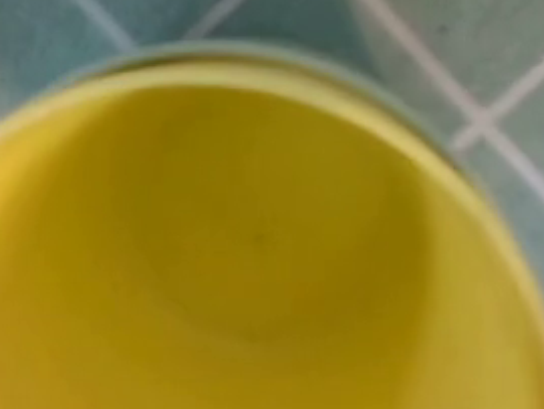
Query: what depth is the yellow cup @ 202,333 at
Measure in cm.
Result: 22.4 centimeters
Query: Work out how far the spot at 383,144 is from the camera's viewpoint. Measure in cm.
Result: 21.9 centimeters
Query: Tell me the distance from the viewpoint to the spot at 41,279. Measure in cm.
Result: 18.8 centimeters
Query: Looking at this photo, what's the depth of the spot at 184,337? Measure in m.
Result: 0.221 meters
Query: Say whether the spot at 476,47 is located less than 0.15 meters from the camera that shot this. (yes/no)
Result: no
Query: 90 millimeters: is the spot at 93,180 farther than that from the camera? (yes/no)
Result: yes
